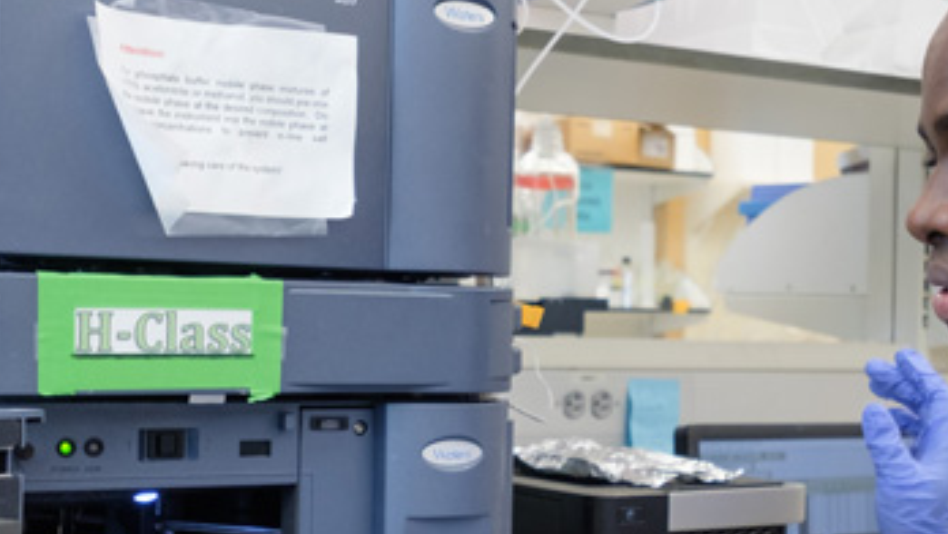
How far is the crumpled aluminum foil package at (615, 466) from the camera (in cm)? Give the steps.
Opposite edges: (514, 451), (743, 478)
Real size ≈ 19.0 cm
Size in pixels = sqrt((743 - 514)^2 + (478 - 451)^2) = 231 px
Focal length ≈ 1400 px
Depth = focal length * real size / size in pixels = 1400 * 19.0 / 231 = 115.2 cm
